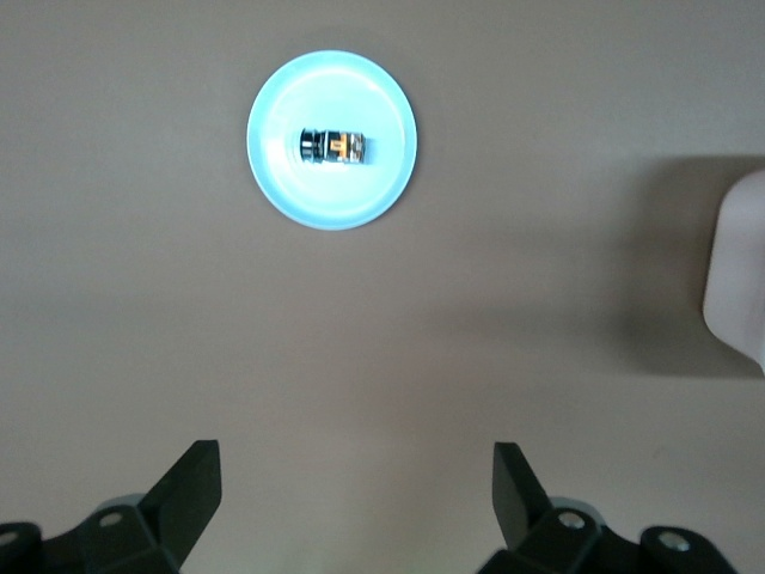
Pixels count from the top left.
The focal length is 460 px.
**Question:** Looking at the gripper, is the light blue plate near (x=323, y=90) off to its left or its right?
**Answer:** Left

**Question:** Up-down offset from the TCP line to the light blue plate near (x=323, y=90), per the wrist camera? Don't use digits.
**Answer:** Up by ten inches

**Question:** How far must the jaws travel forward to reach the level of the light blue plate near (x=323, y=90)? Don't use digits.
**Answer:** Fourteen inches

